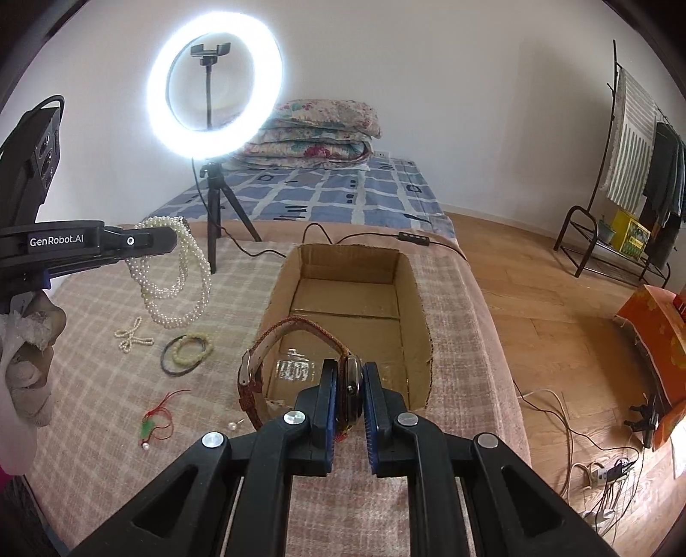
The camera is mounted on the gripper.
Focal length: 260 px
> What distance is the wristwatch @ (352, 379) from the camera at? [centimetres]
10.5 centimetres
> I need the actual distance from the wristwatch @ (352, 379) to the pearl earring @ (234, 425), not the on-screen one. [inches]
8.1 inches
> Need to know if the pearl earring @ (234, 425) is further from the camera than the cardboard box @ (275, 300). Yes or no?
no
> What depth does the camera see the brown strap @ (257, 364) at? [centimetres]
12.2 centimetres
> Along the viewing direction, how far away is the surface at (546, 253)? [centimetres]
131.5 centimetres
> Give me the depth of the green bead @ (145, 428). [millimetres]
214 millimetres
